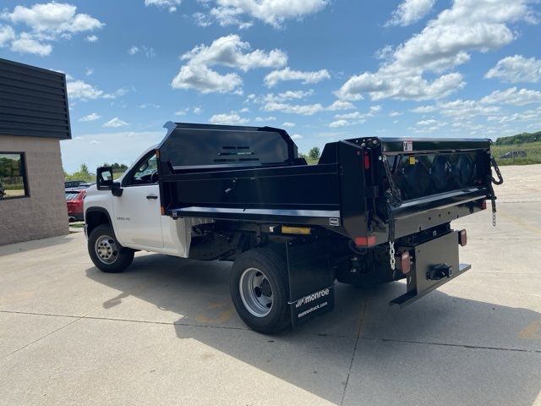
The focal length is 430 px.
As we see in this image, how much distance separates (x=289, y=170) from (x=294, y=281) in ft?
3.32

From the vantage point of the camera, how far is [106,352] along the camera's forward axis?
4.10m

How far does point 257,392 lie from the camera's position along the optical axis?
10.7ft

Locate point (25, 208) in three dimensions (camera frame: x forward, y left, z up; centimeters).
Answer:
(1219, 699, -16)

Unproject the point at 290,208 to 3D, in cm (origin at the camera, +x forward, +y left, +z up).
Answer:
(392, -18, -5)

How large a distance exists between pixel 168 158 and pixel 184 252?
3.96ft

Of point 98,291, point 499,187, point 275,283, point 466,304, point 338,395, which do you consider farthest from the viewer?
point 499,187

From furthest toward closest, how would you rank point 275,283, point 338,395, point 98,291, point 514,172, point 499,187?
1. point 514,172
2. point 499,187
3. point 98,291
4. point 275,283
5. point 338,395

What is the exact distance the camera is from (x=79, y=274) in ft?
24.0

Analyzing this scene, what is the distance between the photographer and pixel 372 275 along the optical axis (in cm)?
468

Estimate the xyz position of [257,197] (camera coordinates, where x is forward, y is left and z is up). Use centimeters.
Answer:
(421, 13, 5)

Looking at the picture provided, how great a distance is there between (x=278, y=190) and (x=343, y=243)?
0.85m

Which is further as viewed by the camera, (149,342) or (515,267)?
(515,267)

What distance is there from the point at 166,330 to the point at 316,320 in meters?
1.63

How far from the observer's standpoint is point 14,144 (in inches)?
466

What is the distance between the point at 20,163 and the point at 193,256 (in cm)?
930

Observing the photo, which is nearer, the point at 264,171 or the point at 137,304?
the point at 264,171

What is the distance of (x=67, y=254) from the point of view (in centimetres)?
962

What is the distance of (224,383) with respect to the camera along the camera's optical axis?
11.2 feet

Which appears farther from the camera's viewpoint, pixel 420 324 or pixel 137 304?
pixel 137 304

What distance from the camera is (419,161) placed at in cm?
399

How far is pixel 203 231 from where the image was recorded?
17.6 ft

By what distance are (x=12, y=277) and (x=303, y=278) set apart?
6.03m
